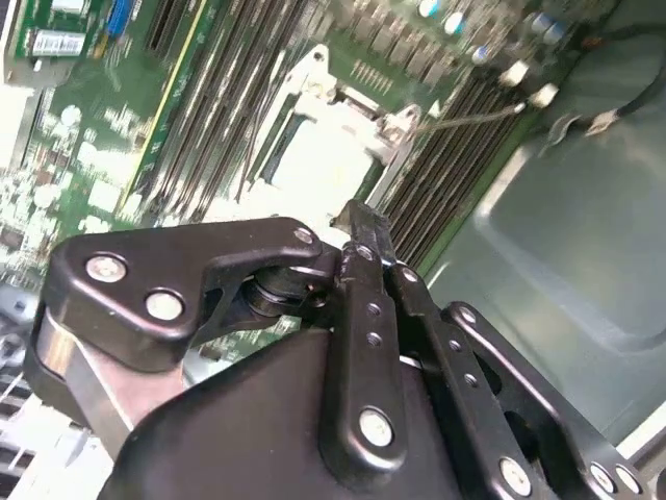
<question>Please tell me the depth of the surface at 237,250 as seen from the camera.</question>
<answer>9.3 cm</answer>
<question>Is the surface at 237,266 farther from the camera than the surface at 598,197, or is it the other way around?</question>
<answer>the surface at 598,197</answer>
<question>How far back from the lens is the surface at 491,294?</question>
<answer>20.4 cm</answer>
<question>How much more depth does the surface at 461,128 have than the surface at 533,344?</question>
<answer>5.5 cm</answer>
